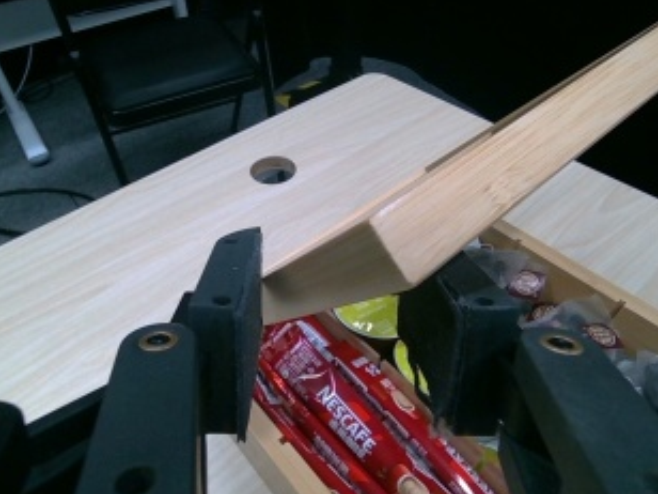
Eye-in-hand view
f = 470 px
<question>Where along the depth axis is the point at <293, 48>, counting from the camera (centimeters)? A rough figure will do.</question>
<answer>It's roughly 169 centimetres from the lens.</answer>
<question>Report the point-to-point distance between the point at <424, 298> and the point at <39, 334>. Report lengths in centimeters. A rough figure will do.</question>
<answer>~37 centimetres</answer>
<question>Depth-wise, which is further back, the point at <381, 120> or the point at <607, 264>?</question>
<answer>It would be the point at <381, 120>.</answer>
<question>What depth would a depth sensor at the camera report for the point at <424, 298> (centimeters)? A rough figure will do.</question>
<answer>Its depth is about 9 centimetres.</answer>
